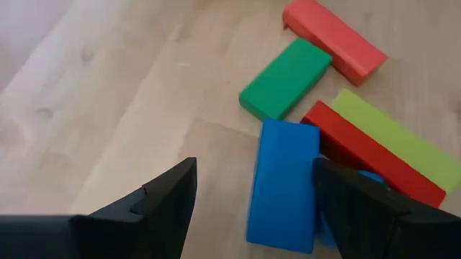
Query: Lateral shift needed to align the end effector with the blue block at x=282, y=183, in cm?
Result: Estimate: 1.4 centimetres to the right.
